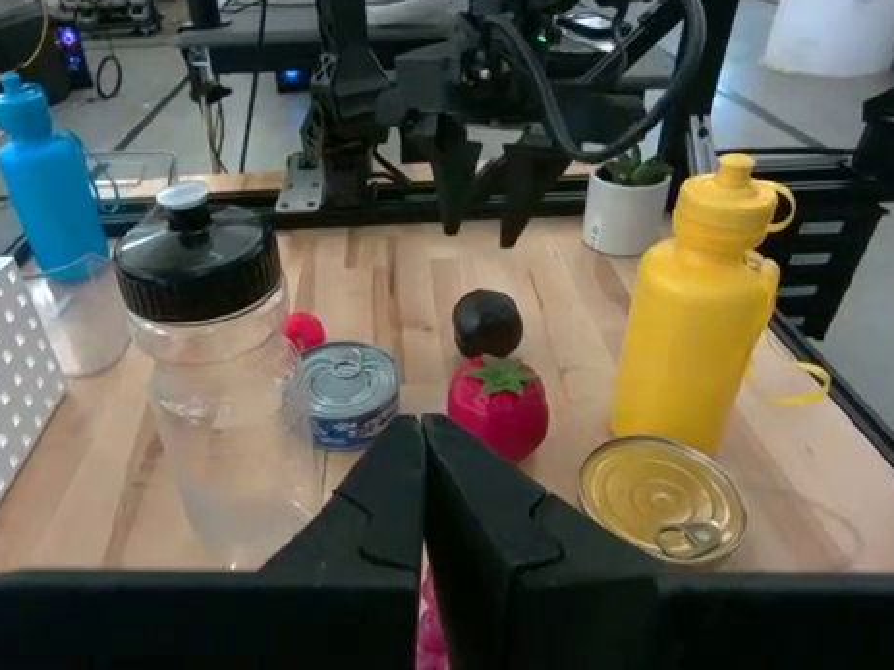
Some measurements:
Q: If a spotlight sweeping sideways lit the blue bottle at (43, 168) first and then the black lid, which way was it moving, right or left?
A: right
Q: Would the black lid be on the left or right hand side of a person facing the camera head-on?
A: right
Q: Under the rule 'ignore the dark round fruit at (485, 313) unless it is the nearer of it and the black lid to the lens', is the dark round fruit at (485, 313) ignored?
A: yes
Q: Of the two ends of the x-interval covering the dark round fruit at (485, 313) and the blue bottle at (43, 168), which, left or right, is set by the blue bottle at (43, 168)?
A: left
